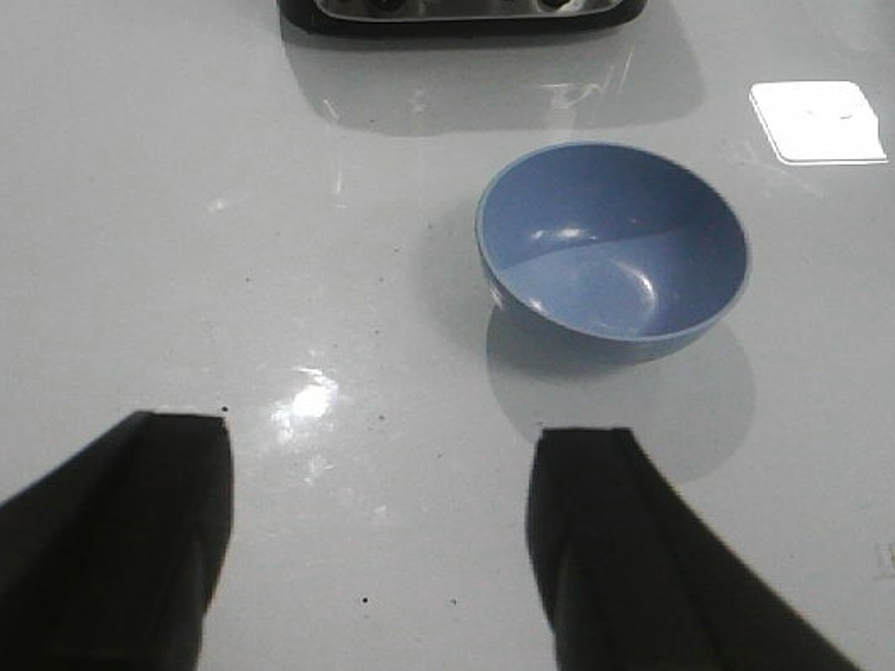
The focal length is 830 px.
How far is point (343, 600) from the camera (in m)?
0.355
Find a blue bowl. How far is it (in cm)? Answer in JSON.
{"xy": [607, 246], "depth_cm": 47.5}
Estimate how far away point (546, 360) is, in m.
0.435
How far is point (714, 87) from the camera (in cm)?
57.9
